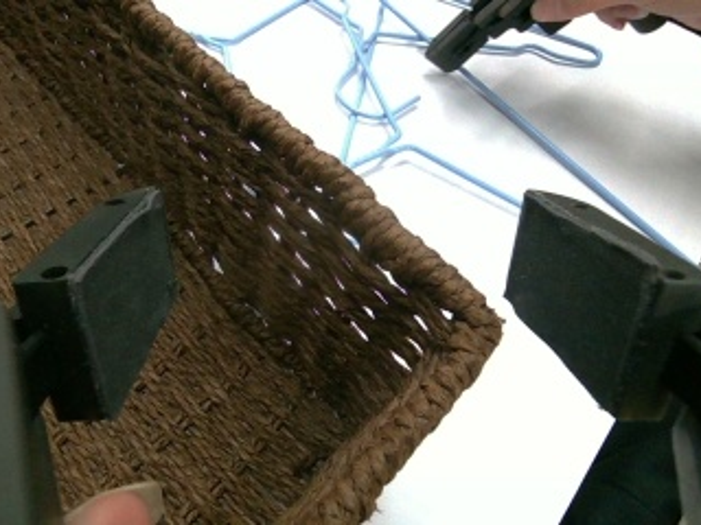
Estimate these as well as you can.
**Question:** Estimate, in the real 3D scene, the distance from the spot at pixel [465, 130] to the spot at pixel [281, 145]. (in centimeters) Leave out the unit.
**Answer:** 24.3

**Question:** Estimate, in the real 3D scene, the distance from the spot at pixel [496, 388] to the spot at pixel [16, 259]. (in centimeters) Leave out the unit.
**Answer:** 23.5

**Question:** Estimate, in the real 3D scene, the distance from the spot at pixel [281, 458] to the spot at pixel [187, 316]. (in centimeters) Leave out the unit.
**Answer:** 7.5

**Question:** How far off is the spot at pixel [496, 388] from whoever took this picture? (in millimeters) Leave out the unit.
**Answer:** 235

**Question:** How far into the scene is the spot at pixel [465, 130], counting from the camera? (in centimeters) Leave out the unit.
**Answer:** 34.0

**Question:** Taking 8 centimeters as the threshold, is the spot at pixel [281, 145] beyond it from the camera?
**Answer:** Yes.

